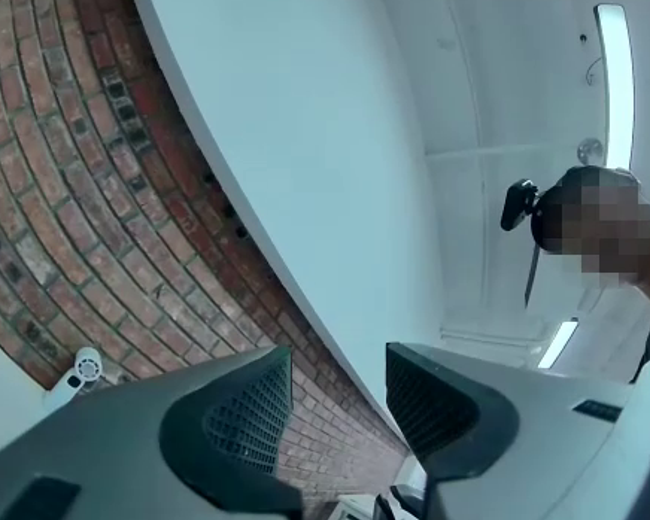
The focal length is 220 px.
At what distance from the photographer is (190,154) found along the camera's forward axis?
51.0cm

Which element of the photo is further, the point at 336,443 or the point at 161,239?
the point at 336,443

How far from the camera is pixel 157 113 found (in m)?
0.422

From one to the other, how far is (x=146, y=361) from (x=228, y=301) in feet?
0.908

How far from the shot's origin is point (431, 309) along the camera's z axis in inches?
82.14

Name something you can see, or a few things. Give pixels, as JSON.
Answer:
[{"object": "fan", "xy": [85, 367]}]

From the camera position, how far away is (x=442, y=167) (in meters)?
1.609

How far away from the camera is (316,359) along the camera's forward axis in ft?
3.249

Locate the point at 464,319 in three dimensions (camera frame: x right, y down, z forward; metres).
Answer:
(1.821, 0.819, 2.656)

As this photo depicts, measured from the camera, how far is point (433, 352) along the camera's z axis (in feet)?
0.260

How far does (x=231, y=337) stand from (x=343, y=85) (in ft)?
3.255

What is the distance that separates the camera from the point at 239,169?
1.583ft

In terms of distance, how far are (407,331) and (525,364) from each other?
2636mm

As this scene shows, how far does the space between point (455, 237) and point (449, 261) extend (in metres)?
0.327

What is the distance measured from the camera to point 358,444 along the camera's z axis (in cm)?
144.6

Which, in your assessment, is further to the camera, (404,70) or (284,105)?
(404,70)

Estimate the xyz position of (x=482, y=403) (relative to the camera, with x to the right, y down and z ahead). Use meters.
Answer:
(0.042, 0.040, 0.049)

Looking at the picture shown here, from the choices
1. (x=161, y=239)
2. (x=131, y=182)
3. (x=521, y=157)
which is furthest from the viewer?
(x=521, y=157)
